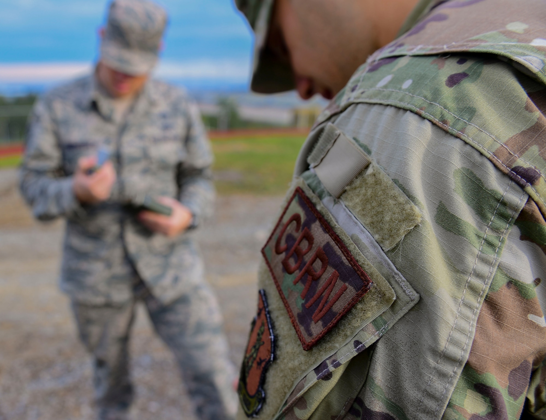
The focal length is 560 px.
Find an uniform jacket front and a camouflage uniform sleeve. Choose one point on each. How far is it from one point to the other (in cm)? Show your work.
Uniform jacket front: at (140, 173), depth: about 168.2 cm
Camouflage uniform sleeve: at (197, 167), depth: about 182.2 cm
Offset in the image plane: about 15.5 cm
Depth offset = 182.2 - 168.2 = 14.0 cm
Straight-line distance = sqrt(offset in the image plane^2 + depth offset^2) = sqrt(15.5^2 + 14.0^2) = 20.9 cm
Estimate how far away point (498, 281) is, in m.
0.708
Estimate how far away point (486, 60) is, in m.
0.738
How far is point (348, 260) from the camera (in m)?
0.746
